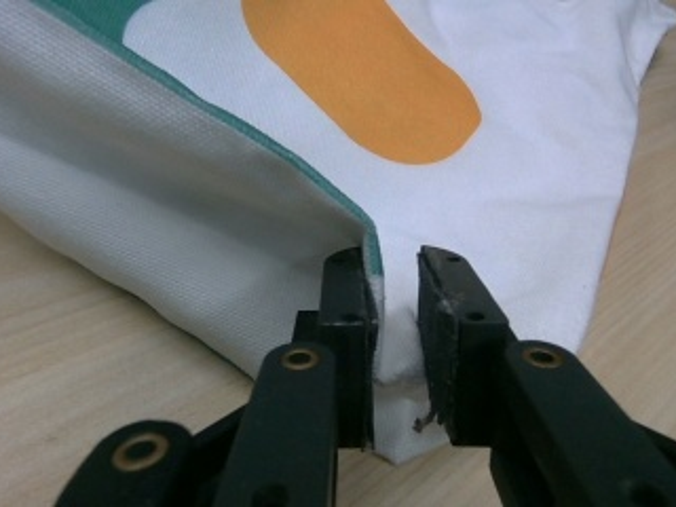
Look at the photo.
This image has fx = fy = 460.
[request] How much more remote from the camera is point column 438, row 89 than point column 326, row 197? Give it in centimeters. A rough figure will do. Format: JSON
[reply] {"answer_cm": 9}
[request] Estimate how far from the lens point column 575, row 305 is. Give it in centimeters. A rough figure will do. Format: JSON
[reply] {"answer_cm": 15}
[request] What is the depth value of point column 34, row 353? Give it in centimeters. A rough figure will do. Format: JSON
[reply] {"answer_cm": 11}
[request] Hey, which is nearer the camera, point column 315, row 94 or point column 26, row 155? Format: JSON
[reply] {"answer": "point column 26, row 155"}
